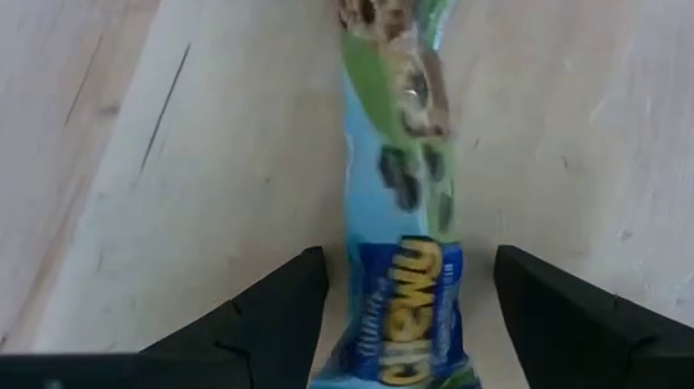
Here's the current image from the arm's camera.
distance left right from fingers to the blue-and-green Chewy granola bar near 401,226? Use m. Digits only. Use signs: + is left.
0.006

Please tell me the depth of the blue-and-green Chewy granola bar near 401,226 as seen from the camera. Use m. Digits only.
0.085

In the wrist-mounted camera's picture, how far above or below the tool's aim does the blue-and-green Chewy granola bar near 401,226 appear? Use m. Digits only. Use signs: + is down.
-0.021

